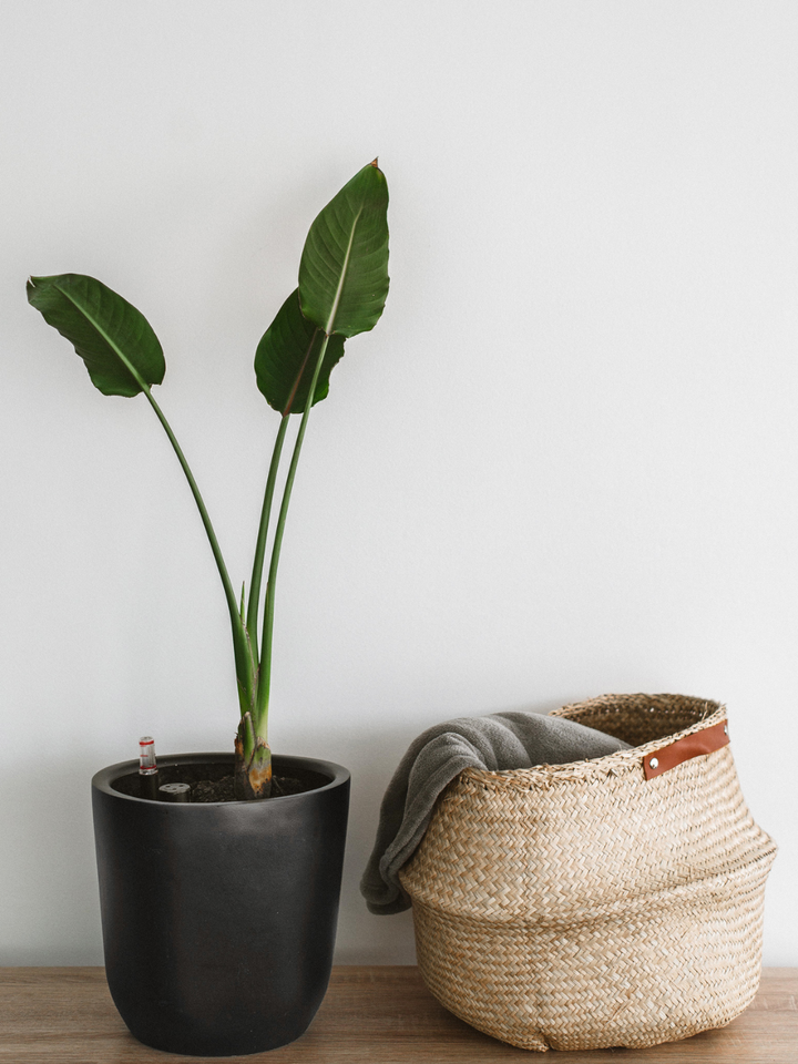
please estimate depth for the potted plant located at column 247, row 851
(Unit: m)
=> 1.077 meters
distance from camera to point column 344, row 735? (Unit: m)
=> 1.316 meters
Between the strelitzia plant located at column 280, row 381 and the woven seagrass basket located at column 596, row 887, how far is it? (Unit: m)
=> 0.589 meters
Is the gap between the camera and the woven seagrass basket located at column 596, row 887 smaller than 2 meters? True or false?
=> True
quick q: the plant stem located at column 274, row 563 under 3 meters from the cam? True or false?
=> True
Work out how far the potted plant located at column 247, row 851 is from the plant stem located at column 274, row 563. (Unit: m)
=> 0.276 meters
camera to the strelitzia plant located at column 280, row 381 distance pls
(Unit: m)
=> 1.209 meters
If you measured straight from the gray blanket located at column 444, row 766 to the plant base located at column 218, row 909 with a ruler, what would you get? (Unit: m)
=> 0.248 meters
